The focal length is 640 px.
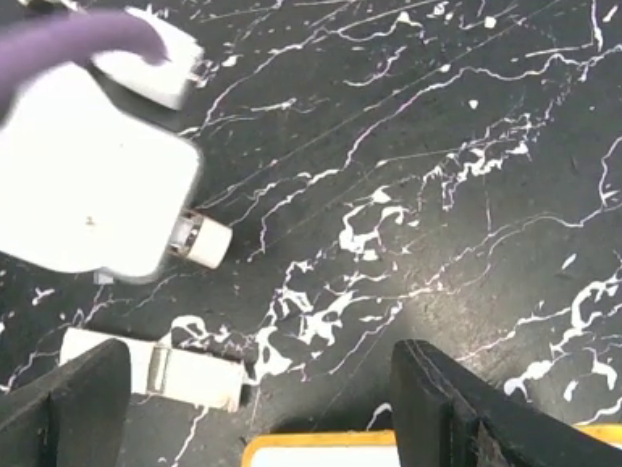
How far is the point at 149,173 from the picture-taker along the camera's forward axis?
16.3cm

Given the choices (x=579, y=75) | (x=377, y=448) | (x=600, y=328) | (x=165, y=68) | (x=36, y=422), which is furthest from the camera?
(x=579, y=75)

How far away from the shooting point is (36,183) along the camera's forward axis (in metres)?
0.161

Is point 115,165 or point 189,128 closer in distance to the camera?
point 115,165

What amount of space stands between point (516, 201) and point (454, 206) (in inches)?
1.31

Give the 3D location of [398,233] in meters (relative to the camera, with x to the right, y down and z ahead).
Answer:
(0.049, 0.000, 0.363)

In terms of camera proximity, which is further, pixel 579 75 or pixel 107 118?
pixel 579 75

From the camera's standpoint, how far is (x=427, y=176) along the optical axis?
1.198ft

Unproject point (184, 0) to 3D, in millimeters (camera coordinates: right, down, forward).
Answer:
(-79, -144, 404)

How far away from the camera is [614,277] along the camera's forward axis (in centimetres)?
34.2

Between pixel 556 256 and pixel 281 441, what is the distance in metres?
0.178

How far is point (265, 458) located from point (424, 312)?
0.117 meters

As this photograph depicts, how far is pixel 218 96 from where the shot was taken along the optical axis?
1.283ft

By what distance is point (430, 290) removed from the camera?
35.5 cm

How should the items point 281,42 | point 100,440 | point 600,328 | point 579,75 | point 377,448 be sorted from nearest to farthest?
point 100,440, point 377,448, point 600,328, point 579,75, point 281,42

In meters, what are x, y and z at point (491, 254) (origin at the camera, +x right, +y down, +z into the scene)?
(0.100, 0.012, 0.353)

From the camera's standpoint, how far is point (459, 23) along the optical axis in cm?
37.6

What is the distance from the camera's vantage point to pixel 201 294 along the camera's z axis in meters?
0.374

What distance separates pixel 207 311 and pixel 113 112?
0.223m

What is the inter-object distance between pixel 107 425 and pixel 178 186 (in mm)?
67

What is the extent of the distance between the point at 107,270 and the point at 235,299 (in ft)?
0.689

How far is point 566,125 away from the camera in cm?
35.9

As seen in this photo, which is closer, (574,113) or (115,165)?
(115,165)
